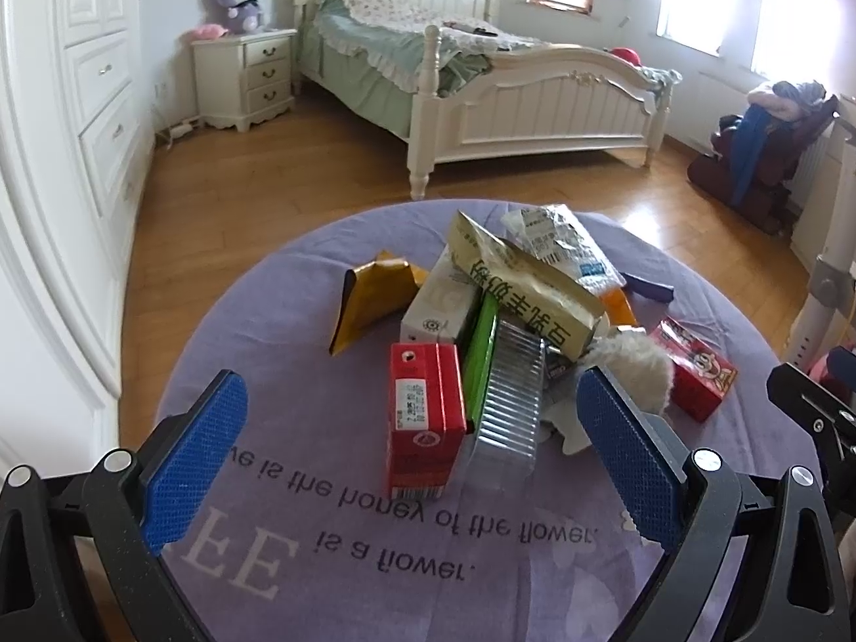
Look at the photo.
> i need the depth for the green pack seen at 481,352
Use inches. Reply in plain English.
In this image, the depth of the green pack seen at 481,352 is roughly 9.6in.
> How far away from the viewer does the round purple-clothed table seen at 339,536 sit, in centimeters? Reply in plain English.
The range from the camera to the round purple-clothed table seen at 339,536 is 18.6cm.
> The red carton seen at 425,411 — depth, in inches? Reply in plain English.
From where the picture was taken, the red carton seen at 425,411 is about 6.7in away.
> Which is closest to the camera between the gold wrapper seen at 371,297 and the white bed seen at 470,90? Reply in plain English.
Between the white bed seen at 470,90 and the gold wrapper seen at 371,297, the nearer to the camera turns out to be the gold wrapper.
